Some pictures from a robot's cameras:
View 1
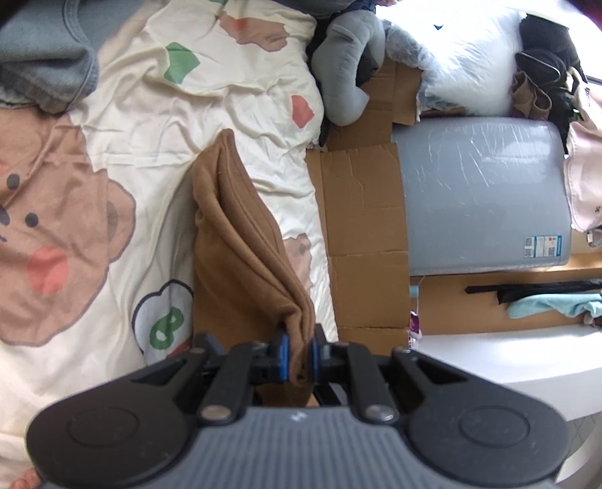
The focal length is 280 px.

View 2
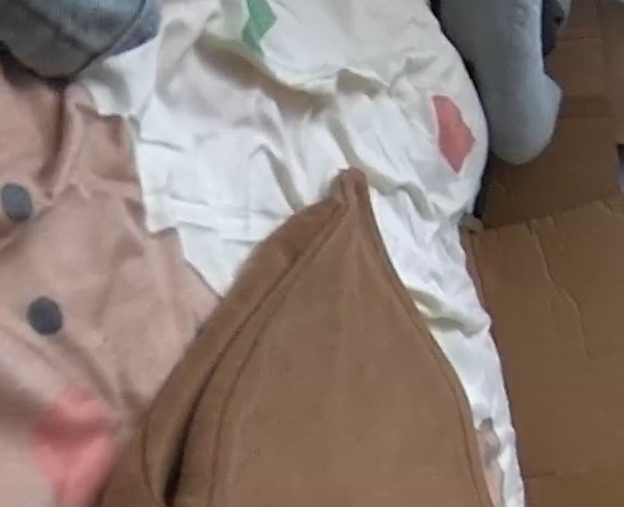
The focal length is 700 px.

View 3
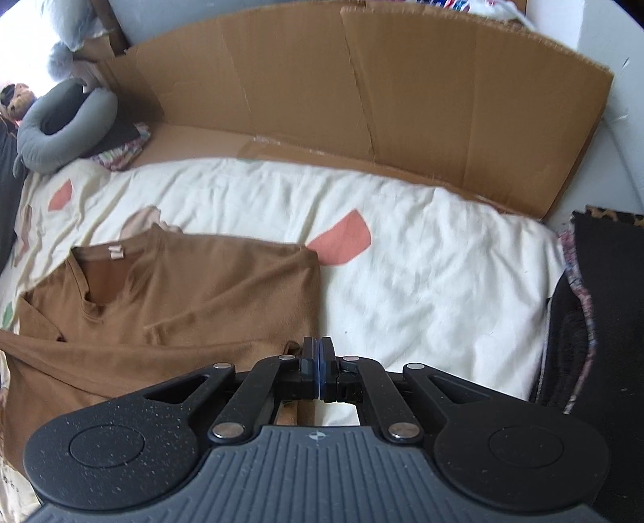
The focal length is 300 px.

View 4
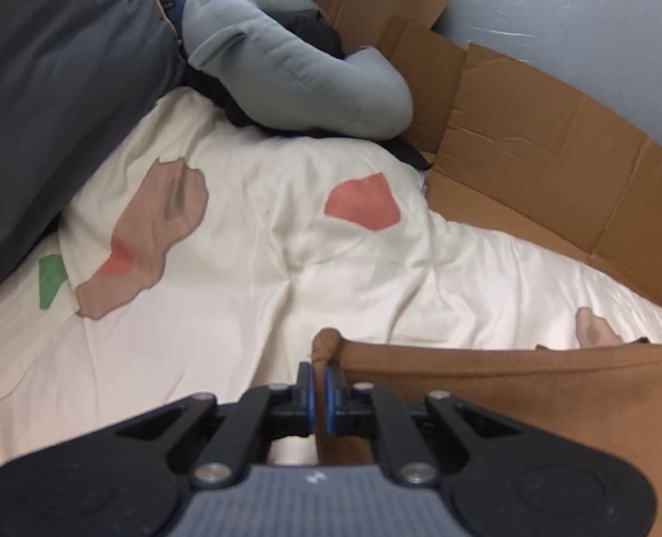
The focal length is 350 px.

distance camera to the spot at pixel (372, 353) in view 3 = 25.4 cm
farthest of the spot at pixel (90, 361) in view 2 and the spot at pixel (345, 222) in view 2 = the spot at pixel (345, 222) in view 2
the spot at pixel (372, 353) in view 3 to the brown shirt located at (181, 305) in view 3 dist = 20.8 cm
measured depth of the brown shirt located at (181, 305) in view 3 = 30.5 cm
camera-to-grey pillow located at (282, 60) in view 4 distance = 25.9 cm
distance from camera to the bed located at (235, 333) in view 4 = 20.5 cm
